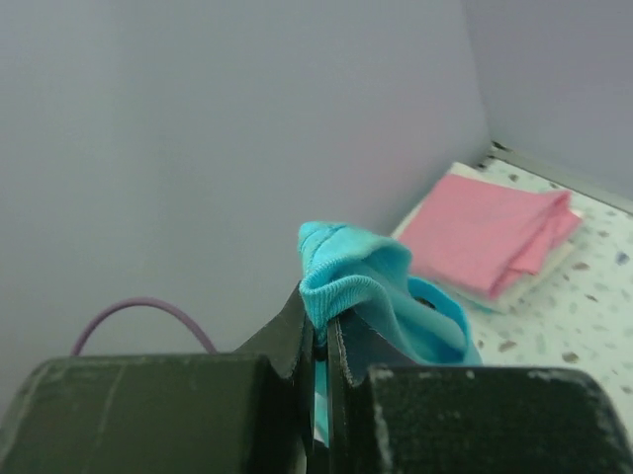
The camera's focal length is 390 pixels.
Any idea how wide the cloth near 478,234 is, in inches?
9.5 inches
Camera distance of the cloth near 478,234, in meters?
0.612 meters
